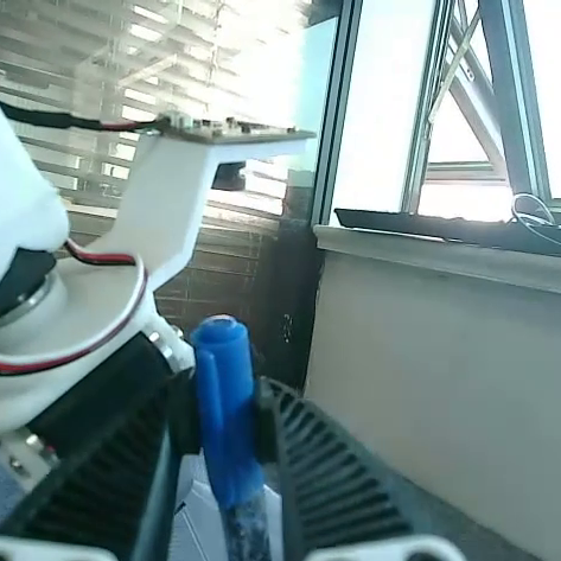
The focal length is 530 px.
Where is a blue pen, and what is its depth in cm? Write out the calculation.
Location: (221, 337)
Edge pixels: (202, 446), (253, 441)
Apparent size = √((253 − 202)² + (446 − 441)²) = 51 px
Real size ≈ 1.1 cm
Distance from the camera = focal length × real size / apparent size = 530 × 1.1 / 51 = 11.4 cm
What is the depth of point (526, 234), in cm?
44.7
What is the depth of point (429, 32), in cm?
82.1
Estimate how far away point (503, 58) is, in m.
0.843
